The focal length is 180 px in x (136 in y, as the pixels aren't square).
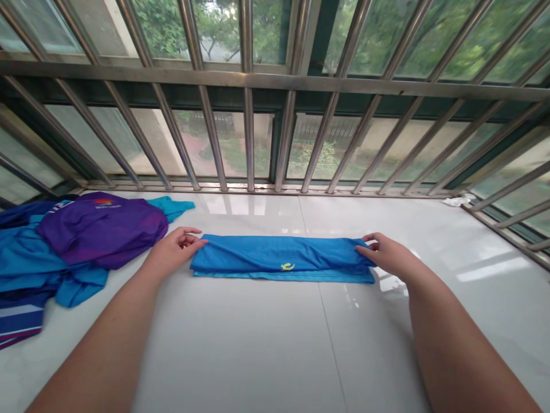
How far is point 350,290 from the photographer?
41.3cm

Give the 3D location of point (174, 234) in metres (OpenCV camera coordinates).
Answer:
(-0.225, 0.080, 0.394)

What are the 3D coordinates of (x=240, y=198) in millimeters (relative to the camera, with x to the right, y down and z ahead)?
(-144, -44, 727)

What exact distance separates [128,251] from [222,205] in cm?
39.0

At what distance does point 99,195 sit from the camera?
1.584 ft

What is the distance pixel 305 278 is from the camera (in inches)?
16.94

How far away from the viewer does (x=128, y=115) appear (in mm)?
411

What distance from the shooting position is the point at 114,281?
396 mm

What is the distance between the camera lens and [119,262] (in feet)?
1.365

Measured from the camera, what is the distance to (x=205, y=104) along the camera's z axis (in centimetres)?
39.7

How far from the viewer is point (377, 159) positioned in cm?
55.4

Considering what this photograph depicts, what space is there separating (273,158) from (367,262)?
507mm

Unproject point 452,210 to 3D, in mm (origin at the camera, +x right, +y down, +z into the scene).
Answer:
(671, 16, 694)

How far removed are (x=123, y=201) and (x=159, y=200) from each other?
0.307 feet

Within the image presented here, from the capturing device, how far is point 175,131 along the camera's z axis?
455 mm

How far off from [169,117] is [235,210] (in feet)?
1.644
